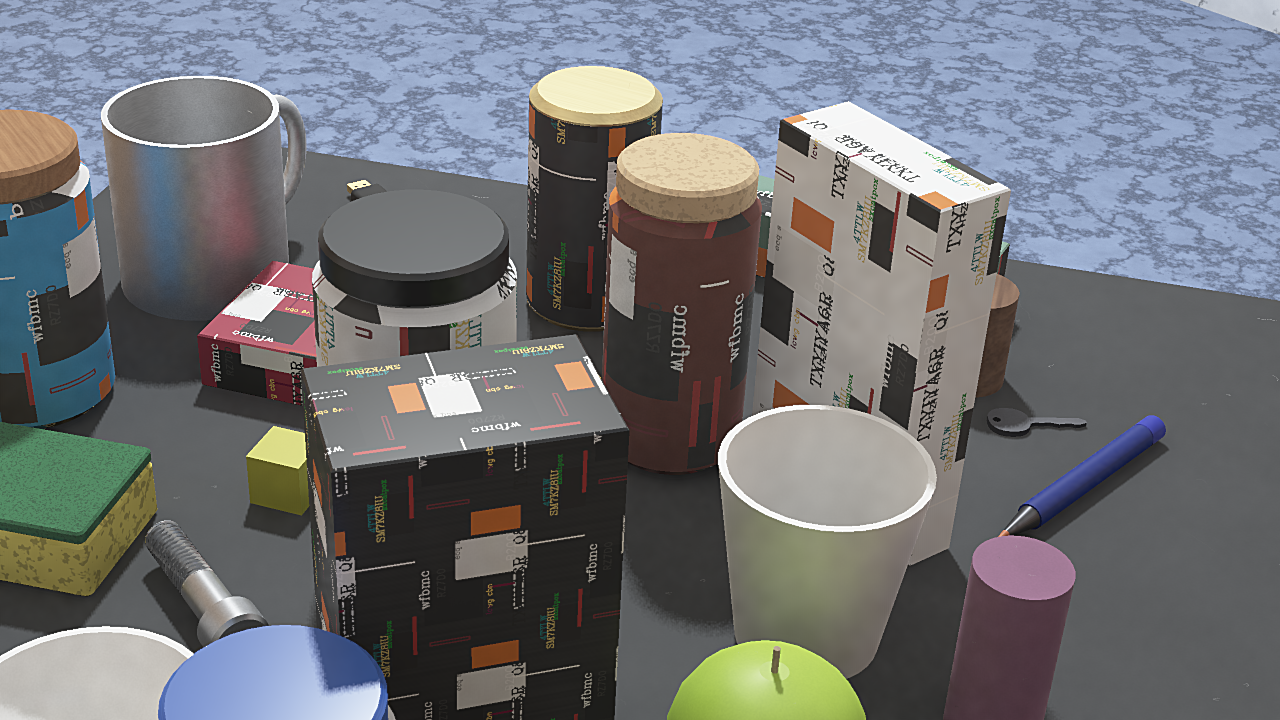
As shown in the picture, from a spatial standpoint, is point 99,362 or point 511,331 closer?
point 511,331

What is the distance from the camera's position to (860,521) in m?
0.73

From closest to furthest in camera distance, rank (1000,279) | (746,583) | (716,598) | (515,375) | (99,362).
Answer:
(515,375), (746,583), (716,598), (99,362), (1000,279)

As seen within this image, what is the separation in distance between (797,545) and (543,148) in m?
0.30

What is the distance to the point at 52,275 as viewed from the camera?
0.79 meters

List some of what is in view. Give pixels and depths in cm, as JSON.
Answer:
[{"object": "can", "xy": [578, 184], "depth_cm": 87.3}, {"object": "bolt", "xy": [200, 585], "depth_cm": 70.6}]

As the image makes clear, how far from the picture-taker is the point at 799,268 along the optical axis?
75.0 centimetres

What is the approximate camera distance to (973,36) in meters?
3.83

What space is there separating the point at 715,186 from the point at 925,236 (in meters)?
0.10

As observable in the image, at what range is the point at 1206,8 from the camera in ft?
13.25

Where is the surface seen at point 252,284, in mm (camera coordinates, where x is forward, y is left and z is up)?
(889, 192, 37)

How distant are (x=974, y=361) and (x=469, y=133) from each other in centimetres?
265.0

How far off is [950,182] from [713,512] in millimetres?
193

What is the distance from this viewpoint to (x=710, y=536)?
0.78 meters

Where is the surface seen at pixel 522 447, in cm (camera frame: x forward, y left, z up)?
(55.8, 3.7, -2.7)

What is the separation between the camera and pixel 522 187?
1.06m

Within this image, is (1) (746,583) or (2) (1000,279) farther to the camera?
(2) (1000,279)

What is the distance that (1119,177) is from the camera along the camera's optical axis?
327.2 centimetres
